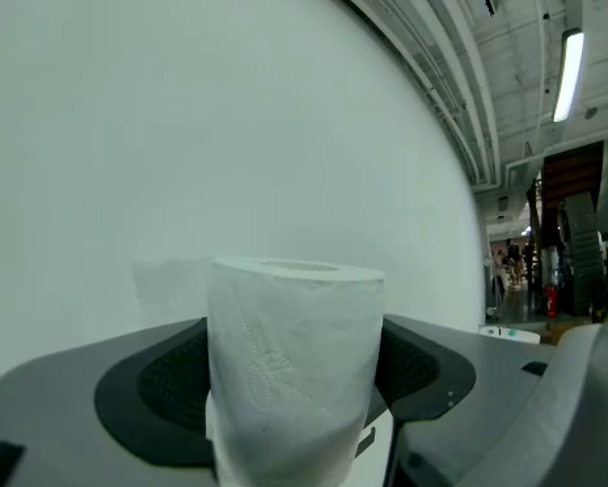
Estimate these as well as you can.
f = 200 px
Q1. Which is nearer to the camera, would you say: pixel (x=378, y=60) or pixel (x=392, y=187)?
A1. Pixel (x=392, y=187), it seems.

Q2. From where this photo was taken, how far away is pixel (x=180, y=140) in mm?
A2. It's 174 mm away.

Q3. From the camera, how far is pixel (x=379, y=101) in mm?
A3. It's roughly 550 mm from the lens.

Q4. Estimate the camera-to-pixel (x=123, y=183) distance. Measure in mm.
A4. 138 mm from the camera.

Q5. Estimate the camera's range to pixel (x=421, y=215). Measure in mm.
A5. Approximately 607 mm.

